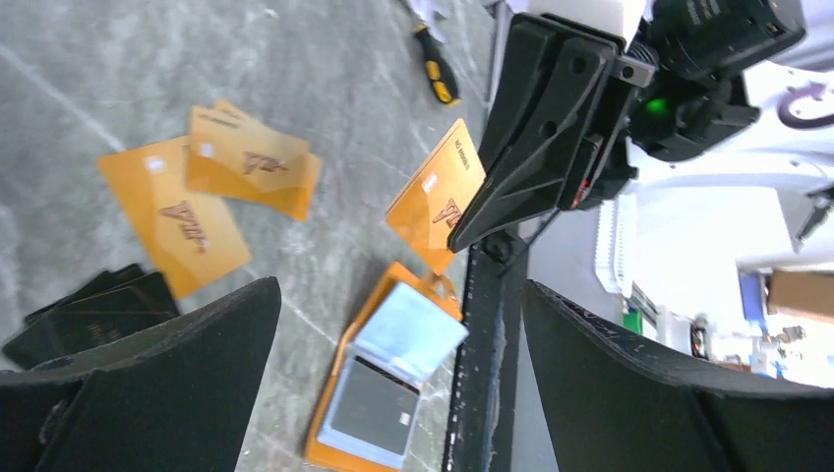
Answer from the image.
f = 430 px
Quick one: fingertip distance to the card at column 433, row 201 in inches? Number only. 2.4
